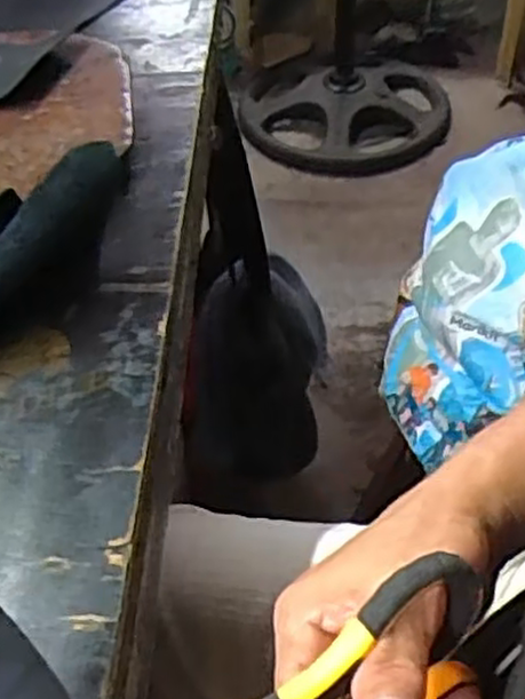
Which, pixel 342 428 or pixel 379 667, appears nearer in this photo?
pixel 379 667

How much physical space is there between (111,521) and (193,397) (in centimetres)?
69.6

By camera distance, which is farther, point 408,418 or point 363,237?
point 363,237

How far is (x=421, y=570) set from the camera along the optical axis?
0.879 ft

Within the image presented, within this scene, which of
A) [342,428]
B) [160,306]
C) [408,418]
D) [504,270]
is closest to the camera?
[160,306]

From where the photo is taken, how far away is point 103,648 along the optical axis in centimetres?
32.2

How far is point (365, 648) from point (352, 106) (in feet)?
5.527

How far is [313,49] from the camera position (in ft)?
6.506

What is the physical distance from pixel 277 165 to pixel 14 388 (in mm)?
1421

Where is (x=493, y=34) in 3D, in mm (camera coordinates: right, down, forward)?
(546, -745, 2017)

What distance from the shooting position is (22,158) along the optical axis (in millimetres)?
532

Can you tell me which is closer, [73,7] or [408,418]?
[408,418]

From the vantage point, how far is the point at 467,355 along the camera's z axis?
600mm

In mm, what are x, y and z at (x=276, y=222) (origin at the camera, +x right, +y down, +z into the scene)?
(26, -255, 1680)

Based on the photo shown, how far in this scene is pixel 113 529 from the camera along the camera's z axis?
1.183 feet

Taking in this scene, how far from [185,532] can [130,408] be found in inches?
6.84

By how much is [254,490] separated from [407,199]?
0.806m

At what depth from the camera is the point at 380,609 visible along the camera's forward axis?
266 mm

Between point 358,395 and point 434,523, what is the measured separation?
1052mm

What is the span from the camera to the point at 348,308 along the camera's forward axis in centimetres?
150.8

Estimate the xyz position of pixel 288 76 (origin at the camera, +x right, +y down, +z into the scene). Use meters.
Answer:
(0.059, -0.625, 1.921)

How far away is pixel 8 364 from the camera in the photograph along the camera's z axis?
1.418 feet

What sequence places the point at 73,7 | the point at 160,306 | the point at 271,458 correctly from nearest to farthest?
the point at 160,306, the point at 73,7, the point at 271,458
